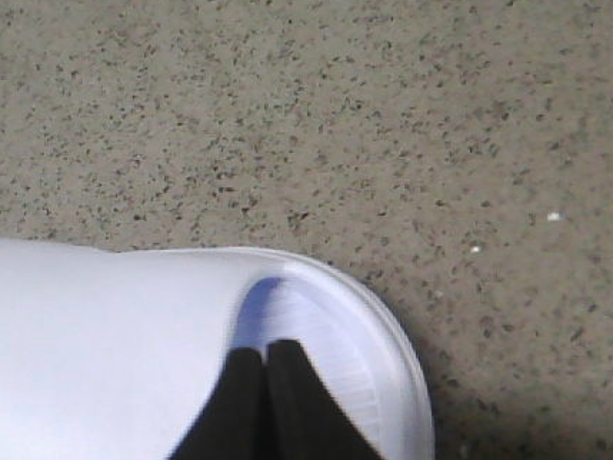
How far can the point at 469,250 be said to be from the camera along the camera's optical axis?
0.21m

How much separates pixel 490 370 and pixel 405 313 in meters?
0.03

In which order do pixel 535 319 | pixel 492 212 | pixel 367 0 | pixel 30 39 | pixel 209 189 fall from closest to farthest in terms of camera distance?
pixel 535 319 → pixel 492 212 → pixel 209 189 → pixel 367 0 → pixel 30 39

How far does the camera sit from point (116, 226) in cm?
26.4

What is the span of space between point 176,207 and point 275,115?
5.2cm

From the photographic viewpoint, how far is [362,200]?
235 millimetres

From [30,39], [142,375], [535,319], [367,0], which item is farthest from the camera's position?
[30,39]

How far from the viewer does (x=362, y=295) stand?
0.19m

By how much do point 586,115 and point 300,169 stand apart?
0.09 m

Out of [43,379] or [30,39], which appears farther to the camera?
[30,39]

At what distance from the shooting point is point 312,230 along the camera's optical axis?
23.5 cm

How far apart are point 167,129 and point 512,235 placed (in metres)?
0.14

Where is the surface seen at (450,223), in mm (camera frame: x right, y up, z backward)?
(45, 2, -221)

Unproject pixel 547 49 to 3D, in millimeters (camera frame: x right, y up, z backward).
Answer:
(83, 62, -245)

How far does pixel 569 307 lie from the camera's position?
19.7 cm

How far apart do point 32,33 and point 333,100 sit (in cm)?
18.3

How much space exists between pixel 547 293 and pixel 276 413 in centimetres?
13.1

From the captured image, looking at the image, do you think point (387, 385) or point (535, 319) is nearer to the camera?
point (387, 385)

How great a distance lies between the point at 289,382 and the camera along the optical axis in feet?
0.32

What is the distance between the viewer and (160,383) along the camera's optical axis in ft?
0.55

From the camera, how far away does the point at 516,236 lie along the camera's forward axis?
0.21m

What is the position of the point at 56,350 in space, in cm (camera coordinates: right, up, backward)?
(-6.4, -3.1, -17.7)
